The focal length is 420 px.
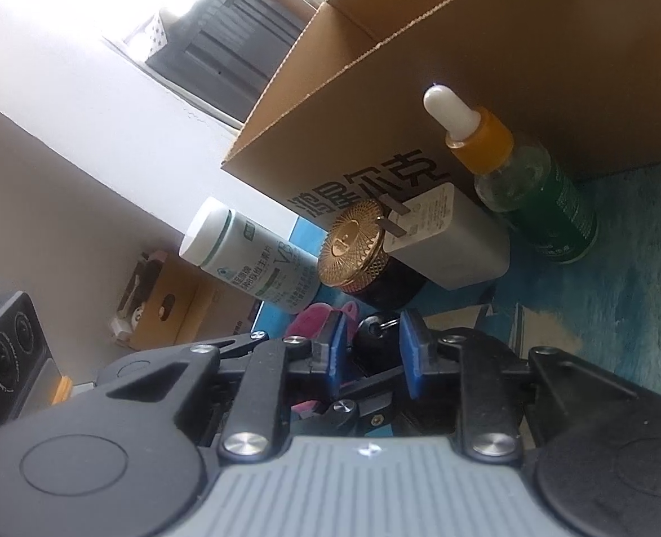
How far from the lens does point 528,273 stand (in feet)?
0.604

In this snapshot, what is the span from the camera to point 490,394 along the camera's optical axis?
2.82 inches

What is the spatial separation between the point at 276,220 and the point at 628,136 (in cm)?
100.7

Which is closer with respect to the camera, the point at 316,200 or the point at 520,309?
the point at 520,309

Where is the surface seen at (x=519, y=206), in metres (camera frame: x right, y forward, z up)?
(0.069, 0.142, 0.022)

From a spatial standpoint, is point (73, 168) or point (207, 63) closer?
point (73, 168)

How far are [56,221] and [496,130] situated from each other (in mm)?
1515

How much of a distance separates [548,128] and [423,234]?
7.3 centimetres

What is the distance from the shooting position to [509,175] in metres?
0.137

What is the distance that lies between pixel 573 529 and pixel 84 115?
3.526 feet

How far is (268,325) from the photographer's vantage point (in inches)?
15.37

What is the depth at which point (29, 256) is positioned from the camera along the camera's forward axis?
1215mm

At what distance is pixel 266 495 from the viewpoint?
0.171 ft

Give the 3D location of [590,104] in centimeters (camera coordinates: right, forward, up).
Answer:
(9.8, 12.9, 6.1)

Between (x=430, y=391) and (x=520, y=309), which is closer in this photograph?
(x=430, y=391)

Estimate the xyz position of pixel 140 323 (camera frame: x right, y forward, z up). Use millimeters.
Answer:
(-524, 1071, -159)

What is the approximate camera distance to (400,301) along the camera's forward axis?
0.246 m

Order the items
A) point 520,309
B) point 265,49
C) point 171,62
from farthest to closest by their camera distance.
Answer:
point 265,49
point 171,62
point 520,309

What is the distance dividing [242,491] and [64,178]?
1.138m

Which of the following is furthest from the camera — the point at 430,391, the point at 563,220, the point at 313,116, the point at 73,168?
the point at 73,168

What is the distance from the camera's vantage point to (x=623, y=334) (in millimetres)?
132

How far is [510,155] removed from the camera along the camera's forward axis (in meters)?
0.134

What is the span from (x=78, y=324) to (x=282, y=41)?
1210mm
